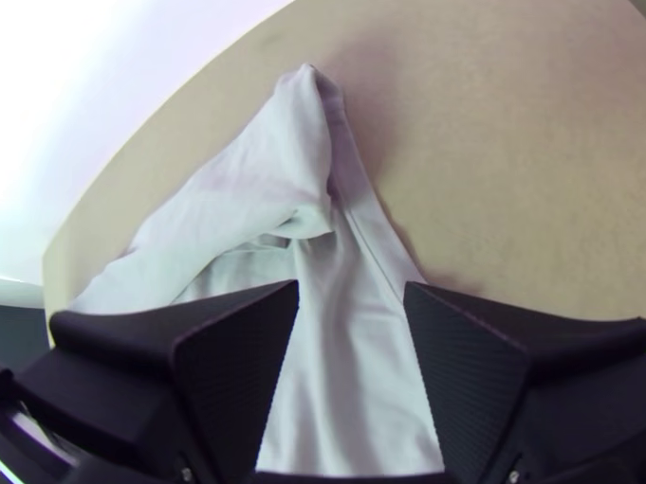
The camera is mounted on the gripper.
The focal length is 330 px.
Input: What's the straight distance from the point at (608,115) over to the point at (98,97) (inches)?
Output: 21.4 inches
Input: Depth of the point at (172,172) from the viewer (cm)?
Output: 32.8 centimeters
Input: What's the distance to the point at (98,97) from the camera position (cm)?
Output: 33.5 centimeters
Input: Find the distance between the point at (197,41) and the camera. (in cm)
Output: 31.3 centimeters
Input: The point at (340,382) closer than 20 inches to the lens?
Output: yes
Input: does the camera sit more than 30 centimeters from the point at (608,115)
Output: no
